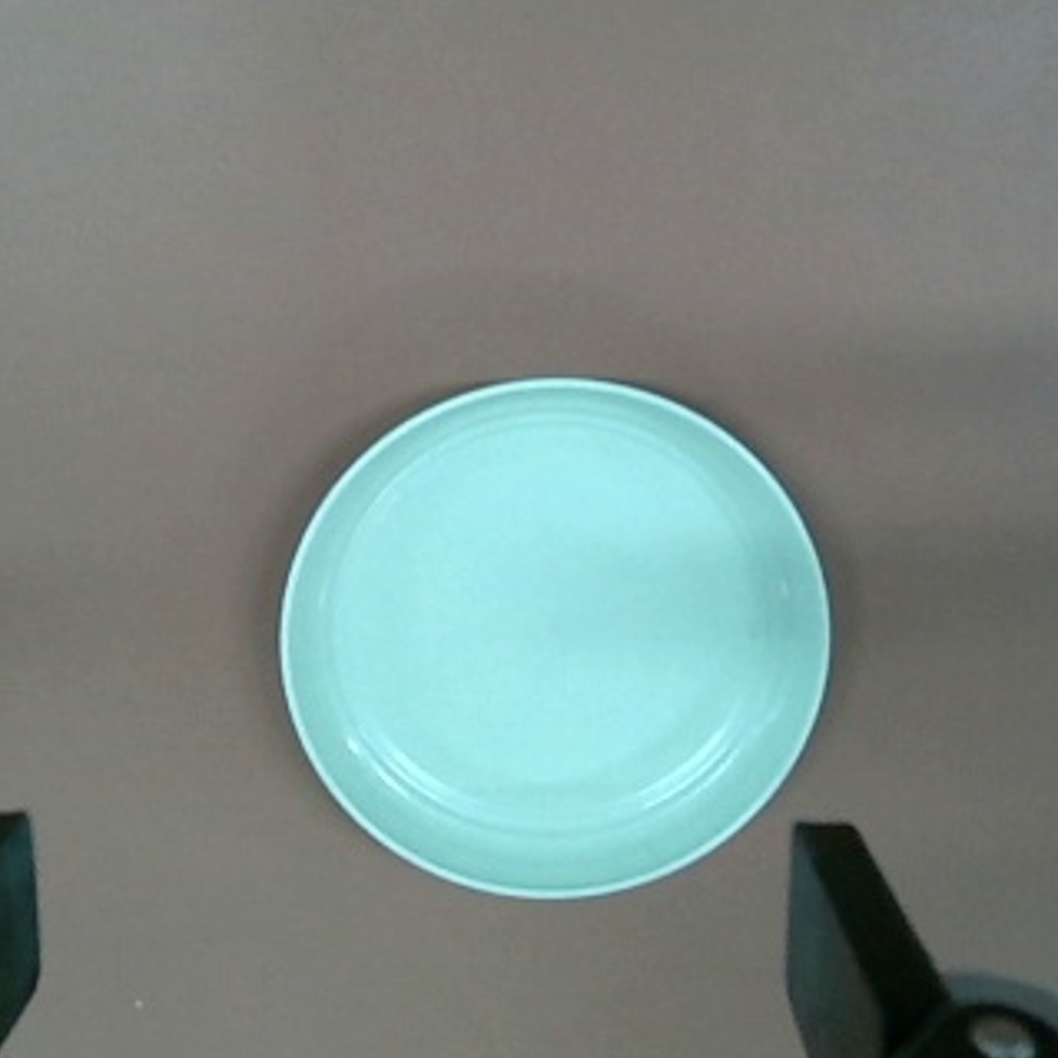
the blue plate breadth ... 0.20m.
